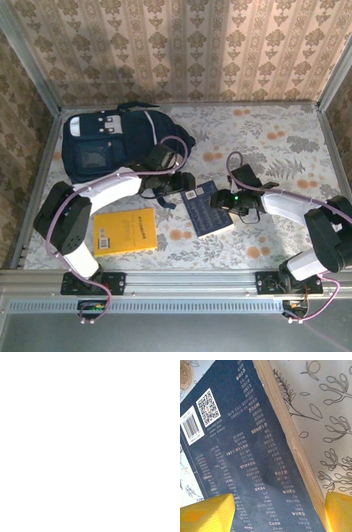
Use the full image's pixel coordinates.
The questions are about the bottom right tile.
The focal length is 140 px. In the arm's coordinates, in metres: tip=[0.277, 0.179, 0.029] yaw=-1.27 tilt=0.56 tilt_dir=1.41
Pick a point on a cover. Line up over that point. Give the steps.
Cover: pixel (259, 468)
Where the gripper would land: (284, 494)
Gap right in the picture ≈ -0.020 m
Gap up in the picture ≈ 0.017 m
Picture right, in the arm's axes = (cos(yaw), sin(yaw)) = (cos(-1.27), sin(-1.27)) = (0.296, -0.955)
Picture up, in the arm's axes = (-sin(yaw), cos(yaw)) = (0.955, 0.296)
Move = gap right × picture right + gap up × picture up = -0.020 × (0.296, -0.955) + 0.017 × (0.955, 0.296) = (0.010, 0.024) m
New position = tip + move = (0.277, 0.179) + (0.010, 0.024) = (0.287, 0.203) m
Distance to move = √(0.010² + 0.024²) = 0.026 m
Lined up before moving (within 0.02 m)? 0.026 ≥ 0.02, so no
